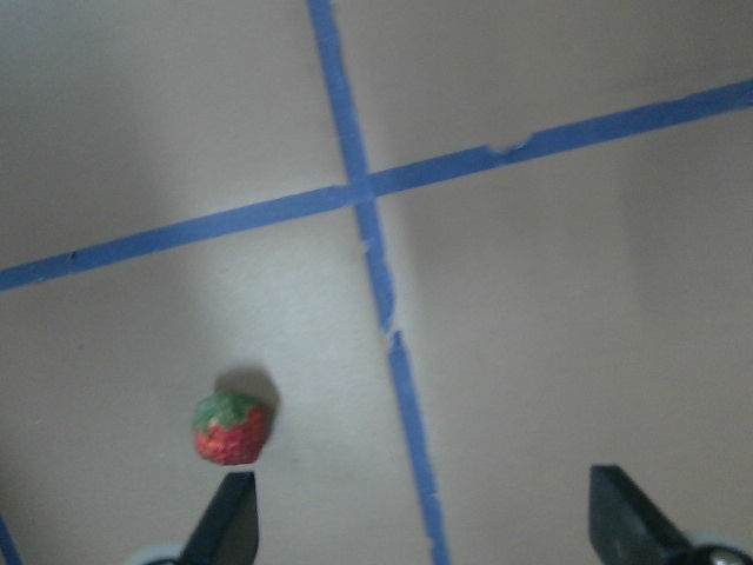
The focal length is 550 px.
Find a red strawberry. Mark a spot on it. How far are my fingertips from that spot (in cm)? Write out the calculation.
Where the fingertips would meet: pixel (419, 480), depth ~ 16.0 cm
Red strawberry: pixel (228, 420), depth ~ 24.0 cm
Forward = object depth - fingertip depth = 24.0 - 16.0 = 8.0 cm
Right of the fingertips ~ -7.8 cm
Down from the fingertips ~ 0.2 cm
Distance = sqrt(forward**2 + right**2 + down**2) = sqrt(8.0**2 + (-7.8)**2 + 0.2**2) = 11.2 cm
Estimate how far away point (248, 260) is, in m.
0.24
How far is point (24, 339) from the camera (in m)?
0.27
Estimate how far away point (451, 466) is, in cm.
25.8
